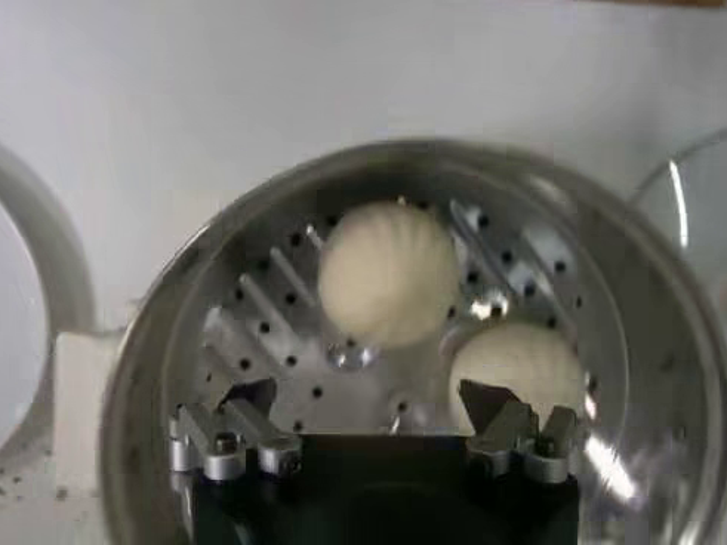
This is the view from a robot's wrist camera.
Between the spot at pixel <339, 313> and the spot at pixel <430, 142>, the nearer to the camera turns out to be the spot at pixel <430, 142>.
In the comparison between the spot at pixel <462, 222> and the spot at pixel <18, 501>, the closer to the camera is the spot at pixel <462, 222>.
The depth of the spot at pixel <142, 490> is 23.2 cm.
